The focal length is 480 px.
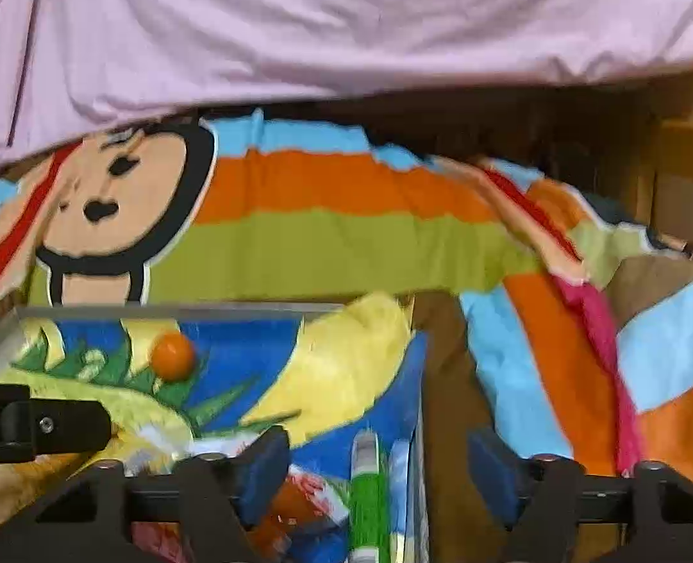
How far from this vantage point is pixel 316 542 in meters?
0.191

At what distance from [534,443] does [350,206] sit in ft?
0.850

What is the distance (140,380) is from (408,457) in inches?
8.19

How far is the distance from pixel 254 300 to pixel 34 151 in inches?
20.03

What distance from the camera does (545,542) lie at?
0.058m

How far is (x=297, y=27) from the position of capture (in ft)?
1.605

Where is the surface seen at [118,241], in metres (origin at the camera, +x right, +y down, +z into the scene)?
(-0.217, -0.041, 0.420)

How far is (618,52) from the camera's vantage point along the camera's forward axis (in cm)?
36.9

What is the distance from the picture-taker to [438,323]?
32.4 cm

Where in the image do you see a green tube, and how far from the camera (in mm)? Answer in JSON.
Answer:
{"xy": [367, 494], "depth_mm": 205}

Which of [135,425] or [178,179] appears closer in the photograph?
[135,425]

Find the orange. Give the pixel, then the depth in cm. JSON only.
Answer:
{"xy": [172, 356], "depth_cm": 31.5}

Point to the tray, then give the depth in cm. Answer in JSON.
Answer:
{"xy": [181, 307], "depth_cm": 34.8}

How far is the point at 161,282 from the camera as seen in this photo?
1.282 feet

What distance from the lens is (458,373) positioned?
28.6 cm

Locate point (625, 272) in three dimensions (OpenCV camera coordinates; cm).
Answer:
(19.3, -1.0, 29.4)

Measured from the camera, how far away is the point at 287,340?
336 mm

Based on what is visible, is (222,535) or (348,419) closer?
(222,535)

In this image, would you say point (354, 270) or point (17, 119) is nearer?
point (354, 270)

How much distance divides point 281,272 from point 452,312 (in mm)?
136
